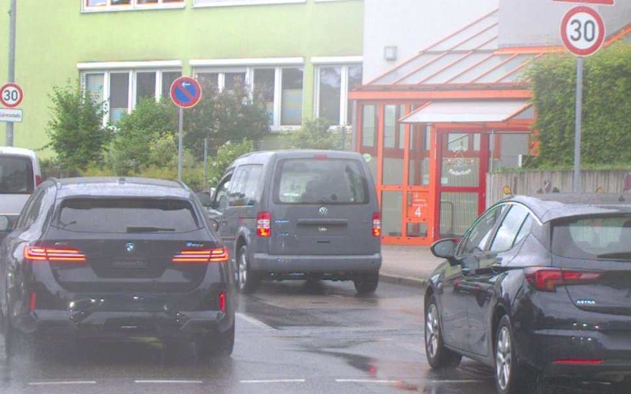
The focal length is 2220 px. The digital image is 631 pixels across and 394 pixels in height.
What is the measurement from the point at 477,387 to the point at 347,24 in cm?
3766

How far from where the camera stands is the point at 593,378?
14.3 m

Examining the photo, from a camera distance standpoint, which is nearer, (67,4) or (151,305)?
(151,305)

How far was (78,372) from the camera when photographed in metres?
17.0

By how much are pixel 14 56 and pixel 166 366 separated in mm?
45154

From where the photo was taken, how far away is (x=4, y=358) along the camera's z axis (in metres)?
17.1

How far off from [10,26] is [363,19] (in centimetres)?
1245

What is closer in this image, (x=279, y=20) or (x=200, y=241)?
(x=200, y=241)

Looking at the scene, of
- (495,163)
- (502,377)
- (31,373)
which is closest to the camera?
(502,377)

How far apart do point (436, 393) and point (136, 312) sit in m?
2.83

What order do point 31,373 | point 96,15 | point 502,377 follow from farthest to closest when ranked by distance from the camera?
point 96,15
point 31,373
point 502,377

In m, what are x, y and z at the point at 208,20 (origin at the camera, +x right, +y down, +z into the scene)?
(-2.73, -4.51, 57.05)

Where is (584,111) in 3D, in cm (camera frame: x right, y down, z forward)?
(411, -130, 3399)

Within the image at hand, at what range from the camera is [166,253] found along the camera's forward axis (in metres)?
17.3

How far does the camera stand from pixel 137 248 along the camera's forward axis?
56.8 feet

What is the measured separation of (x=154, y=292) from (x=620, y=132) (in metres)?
16.7

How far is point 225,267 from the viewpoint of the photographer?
57.0ft

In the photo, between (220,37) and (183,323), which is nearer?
(183,323)

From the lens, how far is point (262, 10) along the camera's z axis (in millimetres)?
55920

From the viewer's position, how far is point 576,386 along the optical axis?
47.2ft

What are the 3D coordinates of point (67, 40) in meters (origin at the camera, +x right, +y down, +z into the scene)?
(-6.73, -4.22, 60.27)

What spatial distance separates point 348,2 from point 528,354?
3950 centimetres

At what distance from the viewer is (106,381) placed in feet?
55.4
